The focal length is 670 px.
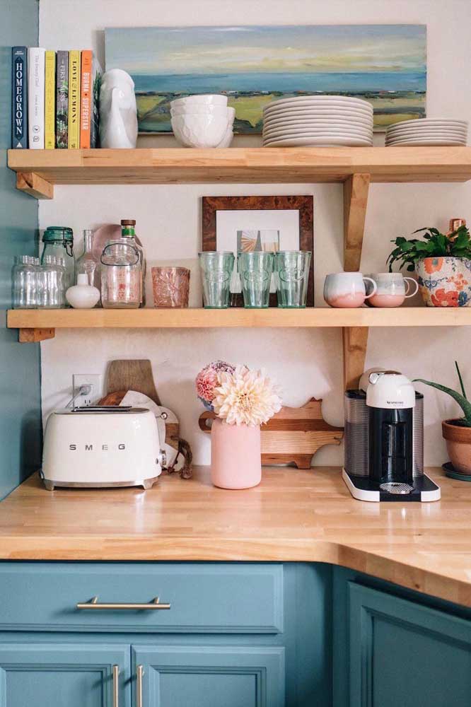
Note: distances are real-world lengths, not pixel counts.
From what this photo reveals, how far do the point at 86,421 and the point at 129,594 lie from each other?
1.63ft

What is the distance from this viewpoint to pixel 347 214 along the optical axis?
1.92 metres

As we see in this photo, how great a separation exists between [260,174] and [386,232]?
43 cm

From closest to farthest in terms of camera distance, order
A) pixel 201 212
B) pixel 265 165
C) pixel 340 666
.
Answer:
pixel 340 666, pixel 265 165, pixel 201 212

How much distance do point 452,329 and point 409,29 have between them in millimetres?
887

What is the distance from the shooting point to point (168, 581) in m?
1.45

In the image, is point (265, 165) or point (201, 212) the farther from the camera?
point (201, 212)

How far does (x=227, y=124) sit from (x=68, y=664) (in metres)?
1.36

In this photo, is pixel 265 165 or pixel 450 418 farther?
pixel 450 418

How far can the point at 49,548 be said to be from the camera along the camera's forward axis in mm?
1447

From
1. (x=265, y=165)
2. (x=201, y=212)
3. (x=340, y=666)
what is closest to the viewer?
(x=340, y=666)

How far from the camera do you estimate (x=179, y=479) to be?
1943 mm

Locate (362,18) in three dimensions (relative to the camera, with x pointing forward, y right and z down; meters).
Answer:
(1.98, 0.37, -0.99)

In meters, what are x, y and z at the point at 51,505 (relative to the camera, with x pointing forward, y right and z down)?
(1.70, -0.46, 0.38)

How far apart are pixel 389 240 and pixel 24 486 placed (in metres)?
1.28

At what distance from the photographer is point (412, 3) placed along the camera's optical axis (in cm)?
198

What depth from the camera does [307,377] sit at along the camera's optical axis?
207 cm

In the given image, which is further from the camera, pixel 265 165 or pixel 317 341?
pixel 317 341

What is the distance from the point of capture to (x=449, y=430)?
1.94 metres

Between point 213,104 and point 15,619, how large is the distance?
1318mm

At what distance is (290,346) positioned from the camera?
207cm

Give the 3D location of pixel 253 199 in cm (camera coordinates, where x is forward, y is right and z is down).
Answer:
(202, 5, -46)

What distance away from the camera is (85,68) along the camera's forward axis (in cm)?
178
